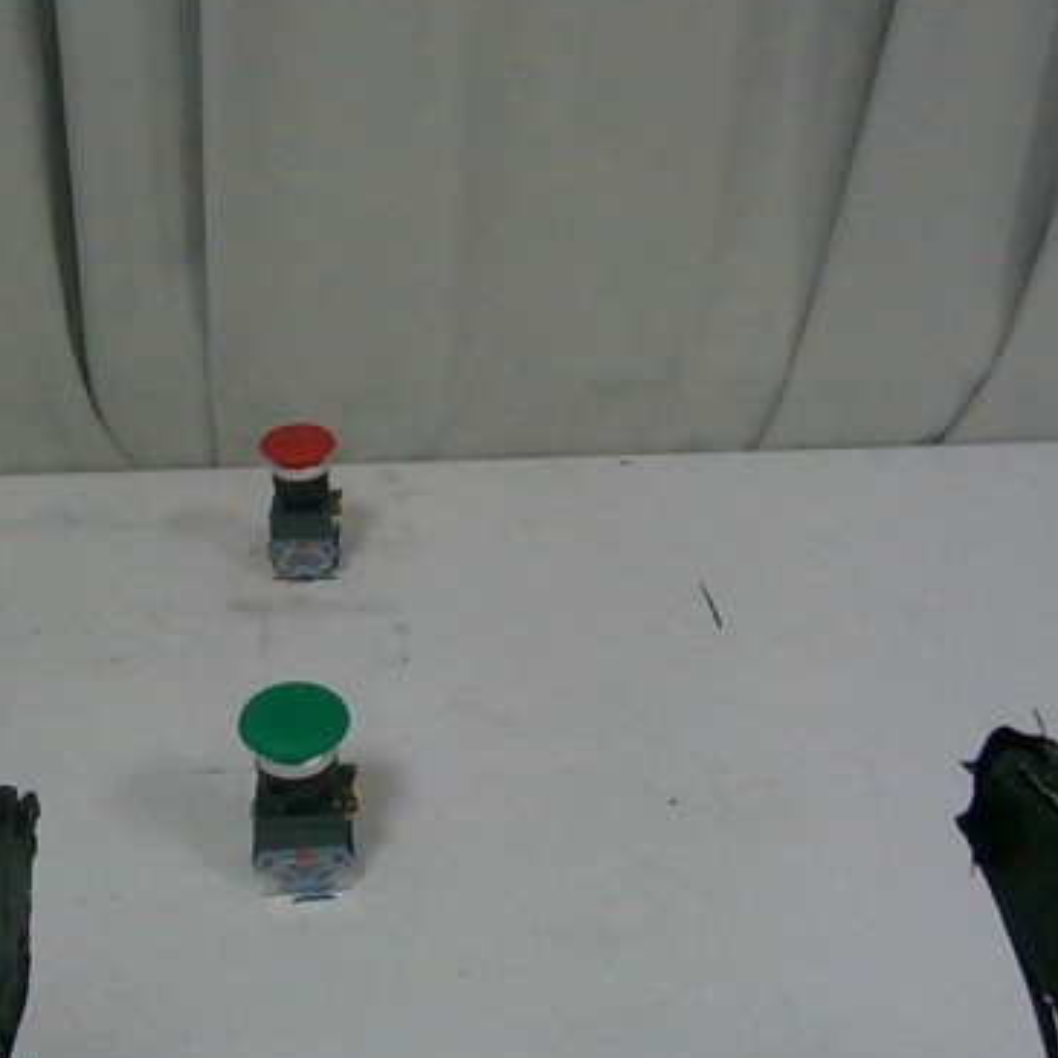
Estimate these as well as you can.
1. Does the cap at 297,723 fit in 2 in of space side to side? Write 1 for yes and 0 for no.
1
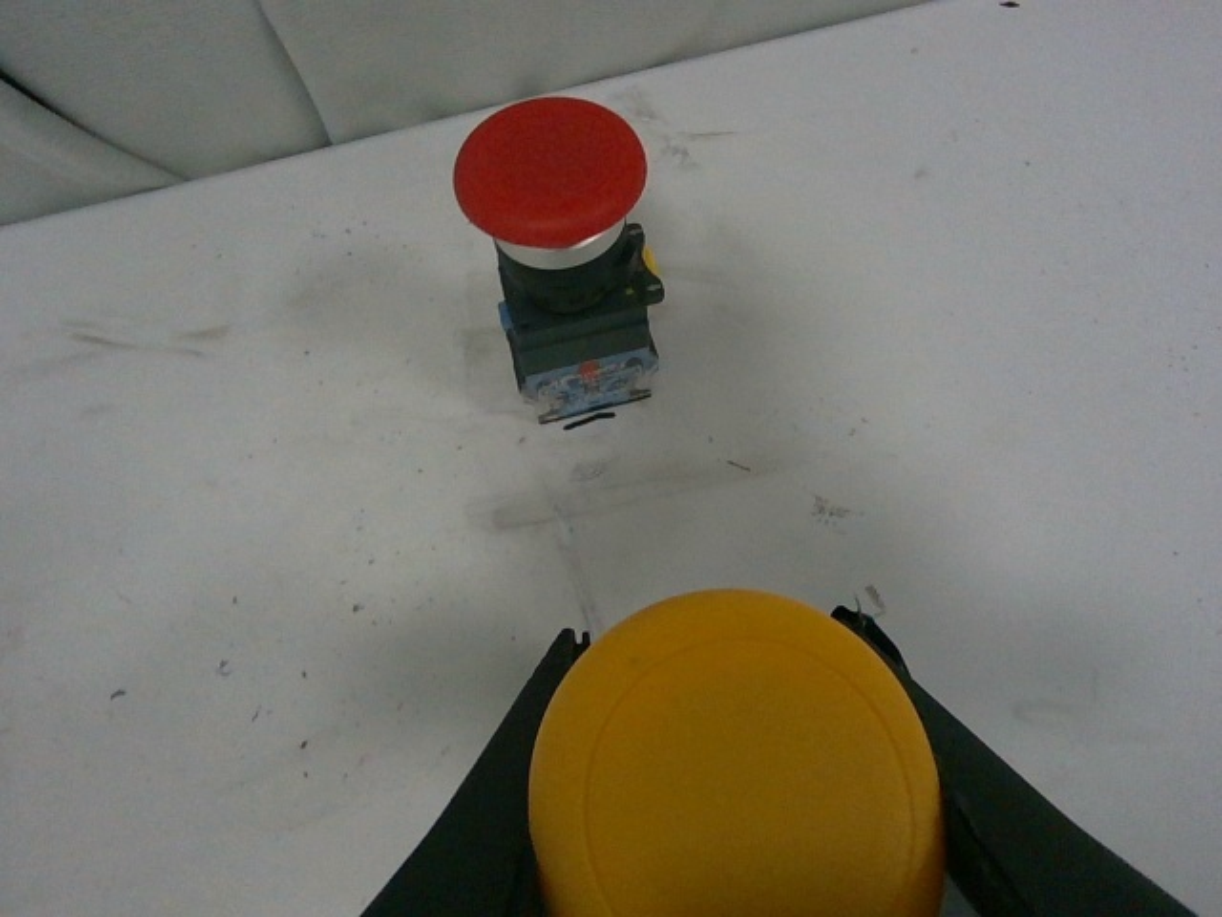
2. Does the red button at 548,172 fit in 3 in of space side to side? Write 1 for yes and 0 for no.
1
